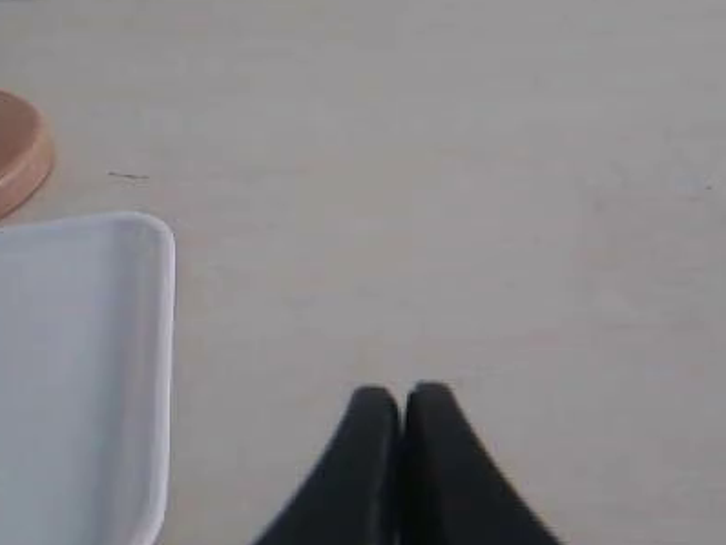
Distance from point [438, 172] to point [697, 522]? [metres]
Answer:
about 0.215 metres
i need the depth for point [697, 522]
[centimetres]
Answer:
about 28.3 centimetres
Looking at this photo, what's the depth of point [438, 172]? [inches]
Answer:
about 17.4 inches
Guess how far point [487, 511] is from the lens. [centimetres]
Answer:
about 8.6 centimetres
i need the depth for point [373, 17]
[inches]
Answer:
about 23.2 inches
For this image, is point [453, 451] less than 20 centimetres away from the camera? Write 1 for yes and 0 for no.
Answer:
1
